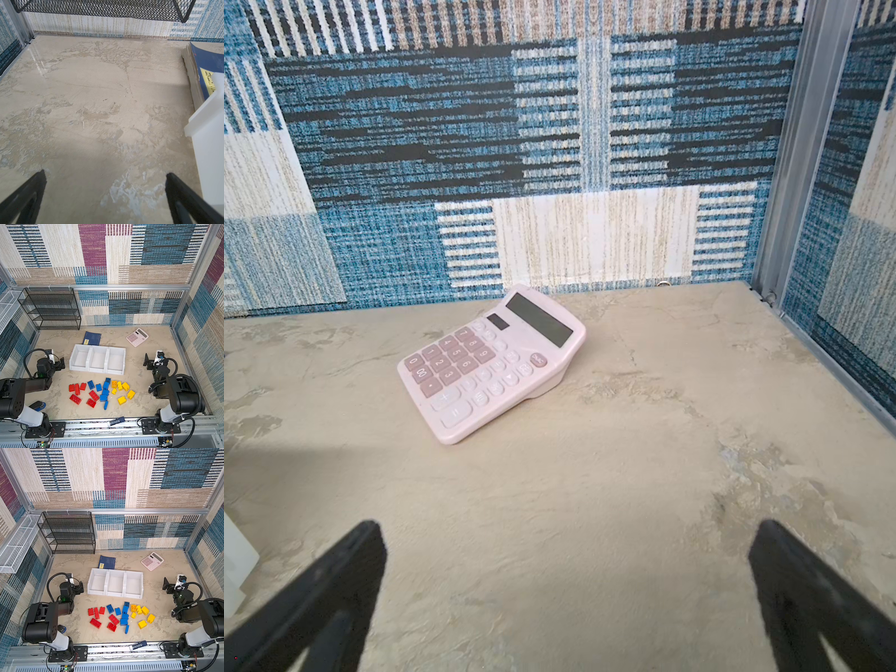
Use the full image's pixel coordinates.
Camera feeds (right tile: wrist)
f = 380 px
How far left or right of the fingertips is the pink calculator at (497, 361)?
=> 6 cm to the left.
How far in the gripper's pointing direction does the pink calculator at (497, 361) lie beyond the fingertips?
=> Around 21 cm.
